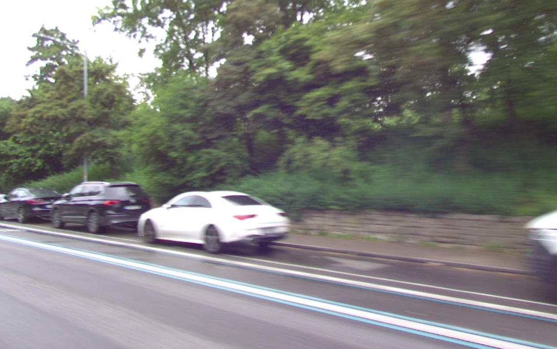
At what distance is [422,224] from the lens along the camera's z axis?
1195 cm

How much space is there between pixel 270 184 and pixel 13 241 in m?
7.74

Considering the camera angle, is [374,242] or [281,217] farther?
[374,242]

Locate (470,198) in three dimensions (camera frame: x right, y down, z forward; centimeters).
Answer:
(463, 55, 1123)

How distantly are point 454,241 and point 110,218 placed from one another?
1027 centimetres

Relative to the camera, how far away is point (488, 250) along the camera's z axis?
1069 cm

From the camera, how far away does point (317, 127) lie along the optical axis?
1779 cm

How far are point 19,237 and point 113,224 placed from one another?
2.67 m

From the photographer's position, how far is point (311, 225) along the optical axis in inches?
565

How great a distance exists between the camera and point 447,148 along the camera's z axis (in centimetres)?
1465

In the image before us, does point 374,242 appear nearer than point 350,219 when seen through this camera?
Yes

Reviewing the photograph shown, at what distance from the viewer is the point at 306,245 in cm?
1181

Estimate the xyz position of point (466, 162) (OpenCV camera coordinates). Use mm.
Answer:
(5037, -316, 12424)

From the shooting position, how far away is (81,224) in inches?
628

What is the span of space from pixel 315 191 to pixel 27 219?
505 inches

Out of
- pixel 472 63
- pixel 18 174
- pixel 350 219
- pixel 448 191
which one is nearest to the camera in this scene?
pixel 472 63

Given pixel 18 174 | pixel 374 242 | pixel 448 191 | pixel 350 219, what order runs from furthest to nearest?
pixel 18 174 → pixel 350 219 → pixel 374 242 → pixel 448 191

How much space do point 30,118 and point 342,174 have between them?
16524 millimetres

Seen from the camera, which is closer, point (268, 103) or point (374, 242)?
point (374, 242)

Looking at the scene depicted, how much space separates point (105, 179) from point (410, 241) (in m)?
17.6

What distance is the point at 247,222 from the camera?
10546 mm

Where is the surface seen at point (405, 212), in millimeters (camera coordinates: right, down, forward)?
(3351, 957, 12341)

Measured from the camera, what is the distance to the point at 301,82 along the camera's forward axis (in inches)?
705
